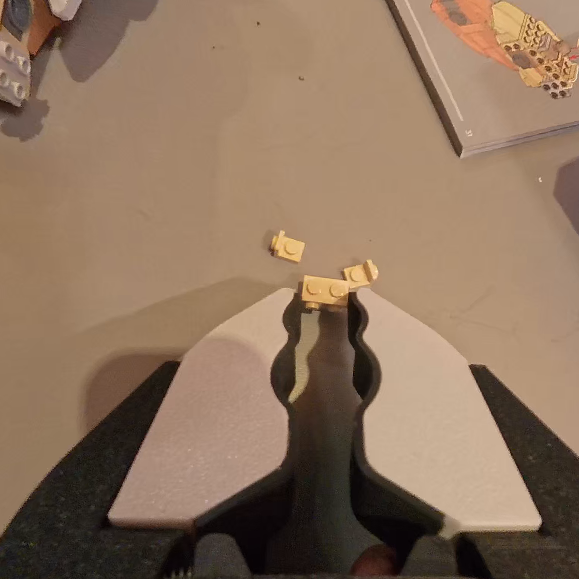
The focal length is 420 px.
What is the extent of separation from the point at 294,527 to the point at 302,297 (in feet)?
0.248

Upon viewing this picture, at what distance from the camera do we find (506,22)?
19.8cm

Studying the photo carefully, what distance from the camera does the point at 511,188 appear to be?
0.572 feet

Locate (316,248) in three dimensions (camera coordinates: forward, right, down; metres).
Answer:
(0.160, 0.011, -0.015)

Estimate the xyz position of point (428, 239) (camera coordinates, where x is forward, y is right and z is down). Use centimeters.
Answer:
(16.4, 5.6, -1.9)

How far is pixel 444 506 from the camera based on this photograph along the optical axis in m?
0.061

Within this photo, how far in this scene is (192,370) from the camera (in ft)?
0.306

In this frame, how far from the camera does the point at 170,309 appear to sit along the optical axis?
149 millimetres

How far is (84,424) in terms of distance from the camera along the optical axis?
136mm

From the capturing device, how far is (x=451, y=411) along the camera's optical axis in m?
0.079

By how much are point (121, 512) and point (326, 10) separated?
0.686 feet

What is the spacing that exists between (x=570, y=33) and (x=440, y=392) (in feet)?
0.693

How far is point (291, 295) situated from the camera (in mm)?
119

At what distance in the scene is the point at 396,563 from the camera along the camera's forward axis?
121 mm

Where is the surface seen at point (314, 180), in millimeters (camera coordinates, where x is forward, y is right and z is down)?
(169, 11, -42)
